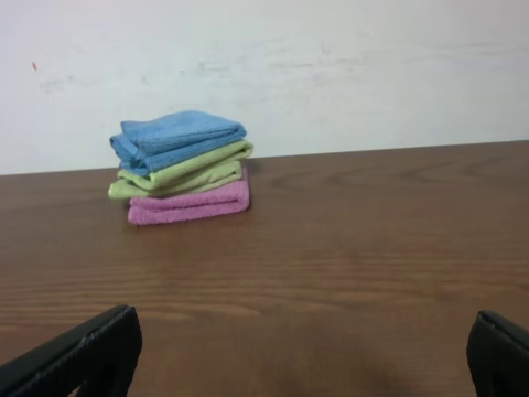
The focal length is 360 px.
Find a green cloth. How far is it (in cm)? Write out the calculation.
Location: (212, 170)
Opposite edges: (108, 193), (238, 162)
Size in the image = √((238 − 108)² + (193 − 162)²) = 134 px
Actual size ≈ 17.7 cm
Distance = focal length × actual size / size in the image = 360 × 17.7 / 134 = 47.6 cm
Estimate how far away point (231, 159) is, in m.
0.503
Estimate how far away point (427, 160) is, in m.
0.583
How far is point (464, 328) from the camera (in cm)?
29.5
